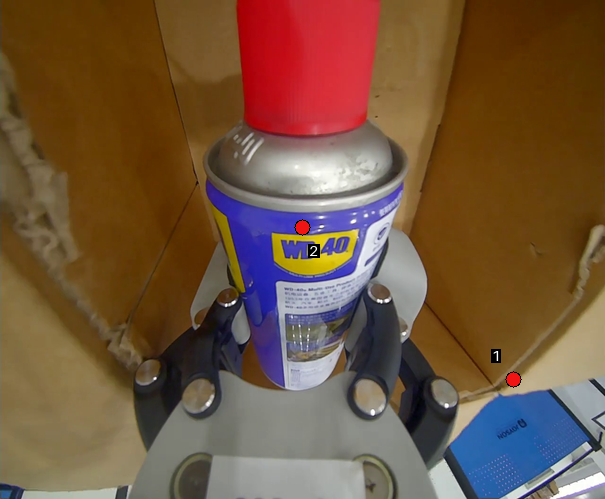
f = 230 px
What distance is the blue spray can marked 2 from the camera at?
58mm

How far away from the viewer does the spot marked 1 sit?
158mm

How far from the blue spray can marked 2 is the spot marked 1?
226mm

